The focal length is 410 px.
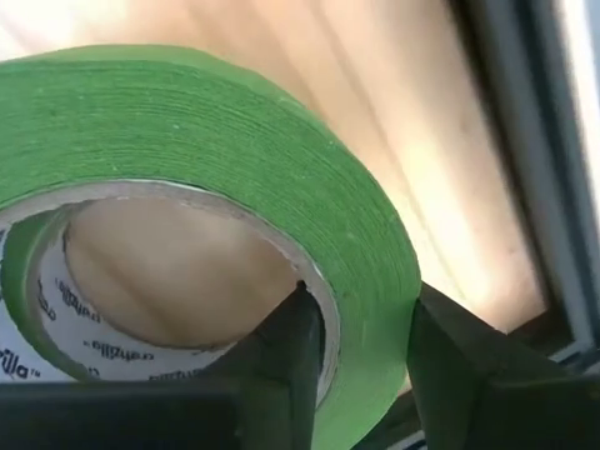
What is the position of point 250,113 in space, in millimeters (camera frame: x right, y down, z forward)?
(-8, -19, 69)

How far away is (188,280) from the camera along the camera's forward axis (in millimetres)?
143

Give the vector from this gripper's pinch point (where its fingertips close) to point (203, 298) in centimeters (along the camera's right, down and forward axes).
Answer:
(-5.2, 0.7, 3.9)

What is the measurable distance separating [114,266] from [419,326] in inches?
3.94

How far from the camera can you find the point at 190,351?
15.0cm

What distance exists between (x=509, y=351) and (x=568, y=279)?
4.28 inches

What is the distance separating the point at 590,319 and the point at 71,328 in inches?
7.72

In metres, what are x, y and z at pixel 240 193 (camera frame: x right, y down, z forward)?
(-0.011, -0.006, 0.075)

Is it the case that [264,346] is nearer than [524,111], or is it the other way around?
[264,346]

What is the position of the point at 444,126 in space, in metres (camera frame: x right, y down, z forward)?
(0.049, -0.033, 0.133)

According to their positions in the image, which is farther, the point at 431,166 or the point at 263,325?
the point at 431,166

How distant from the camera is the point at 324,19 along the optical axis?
0.113 m

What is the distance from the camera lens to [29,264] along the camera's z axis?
0.109 metres

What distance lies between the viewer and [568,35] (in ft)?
0.394

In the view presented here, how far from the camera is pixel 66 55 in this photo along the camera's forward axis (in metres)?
0.068

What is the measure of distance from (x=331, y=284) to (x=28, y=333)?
3.33 inches

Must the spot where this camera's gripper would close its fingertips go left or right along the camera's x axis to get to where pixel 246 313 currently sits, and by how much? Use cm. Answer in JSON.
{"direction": "left", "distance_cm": 3.7}

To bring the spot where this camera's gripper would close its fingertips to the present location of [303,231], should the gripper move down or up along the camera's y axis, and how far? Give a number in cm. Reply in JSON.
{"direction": "up", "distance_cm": 1.8}

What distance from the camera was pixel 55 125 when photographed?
0.068 meters

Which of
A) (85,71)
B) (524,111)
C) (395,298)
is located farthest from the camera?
(524,111)

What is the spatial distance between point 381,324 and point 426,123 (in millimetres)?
73

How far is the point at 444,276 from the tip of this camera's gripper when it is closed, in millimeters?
69

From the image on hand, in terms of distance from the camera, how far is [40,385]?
0.035 metres

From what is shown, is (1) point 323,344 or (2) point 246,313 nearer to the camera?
(1) point 323,344

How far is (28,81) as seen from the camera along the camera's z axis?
0.065 meters

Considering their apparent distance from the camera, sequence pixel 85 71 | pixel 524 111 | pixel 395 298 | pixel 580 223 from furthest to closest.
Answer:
pixel 580 223 > pixel 524 111 > pixel 395 298 > pixel 85 71

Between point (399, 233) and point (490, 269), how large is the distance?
0.343 ft
